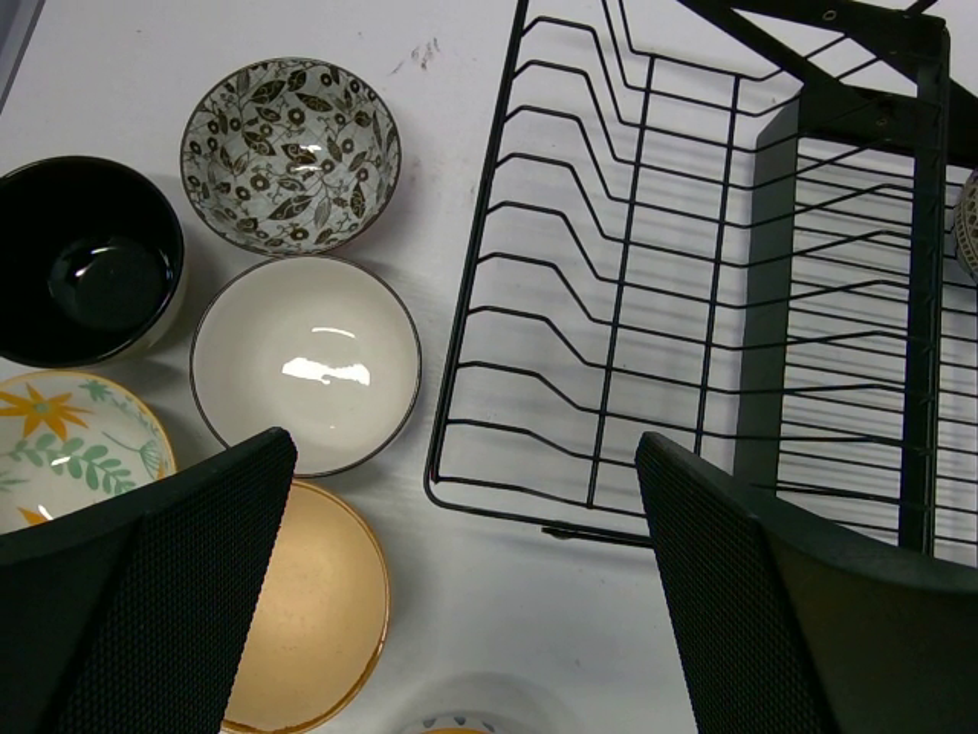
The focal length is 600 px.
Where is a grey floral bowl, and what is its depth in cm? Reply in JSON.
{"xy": [291, 149], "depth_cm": 37.1}
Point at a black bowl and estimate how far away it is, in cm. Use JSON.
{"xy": [93, 237], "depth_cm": 34.4}
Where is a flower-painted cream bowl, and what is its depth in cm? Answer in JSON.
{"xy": [83, 442], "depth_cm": 33.1}
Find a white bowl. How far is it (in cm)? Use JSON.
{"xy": [307, 347], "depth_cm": 34.4}
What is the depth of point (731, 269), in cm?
39.2
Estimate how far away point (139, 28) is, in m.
0.394
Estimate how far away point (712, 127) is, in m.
0.412
